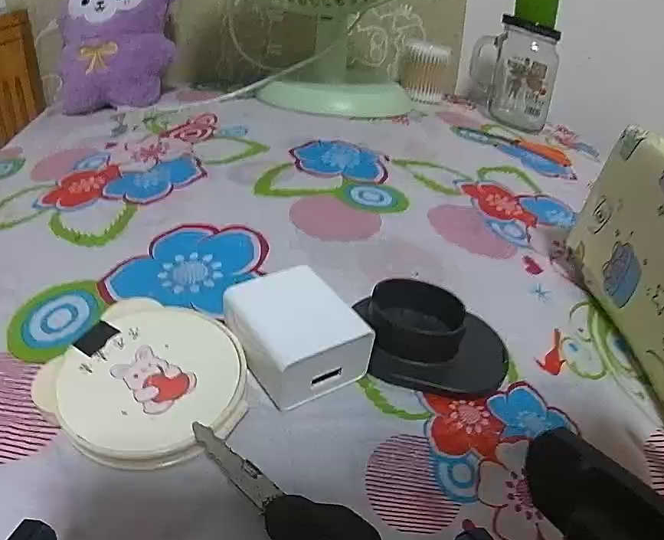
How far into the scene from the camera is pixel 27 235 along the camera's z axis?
9.67 inches

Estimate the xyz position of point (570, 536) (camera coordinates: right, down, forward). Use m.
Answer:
(0.044, 0.042, 0.066)

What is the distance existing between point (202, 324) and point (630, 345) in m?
0.21

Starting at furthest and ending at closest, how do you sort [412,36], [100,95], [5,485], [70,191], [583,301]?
1. [412,36]
2. [100,95]
3. [70,191]
4. [583,301]
5. [5,485]

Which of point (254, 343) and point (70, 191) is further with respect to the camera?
point (70, 191)

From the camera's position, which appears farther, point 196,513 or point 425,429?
point 425,429

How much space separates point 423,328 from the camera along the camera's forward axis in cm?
19.1

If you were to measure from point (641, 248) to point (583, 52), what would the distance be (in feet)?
1.94

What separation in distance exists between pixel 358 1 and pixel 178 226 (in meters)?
0.28

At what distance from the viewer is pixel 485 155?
0.42 meters

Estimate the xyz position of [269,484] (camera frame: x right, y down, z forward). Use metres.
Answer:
(-0.018, 0.066, 0.133)

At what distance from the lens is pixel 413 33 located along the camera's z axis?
0.58m

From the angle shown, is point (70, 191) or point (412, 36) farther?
point (412, 36)

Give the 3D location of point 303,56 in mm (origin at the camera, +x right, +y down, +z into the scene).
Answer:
(-25, -286, 580)

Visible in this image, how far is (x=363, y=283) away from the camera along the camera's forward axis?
0.23 metres

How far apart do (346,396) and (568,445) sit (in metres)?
0.10

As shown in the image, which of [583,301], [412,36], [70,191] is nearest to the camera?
[583,301]

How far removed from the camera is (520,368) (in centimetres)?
19.3

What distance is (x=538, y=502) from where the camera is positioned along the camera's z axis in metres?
0.08

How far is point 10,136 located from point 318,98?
1.287ft

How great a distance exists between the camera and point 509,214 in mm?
320

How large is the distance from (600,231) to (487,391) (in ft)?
0.43

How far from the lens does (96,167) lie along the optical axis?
32.8 centimetres
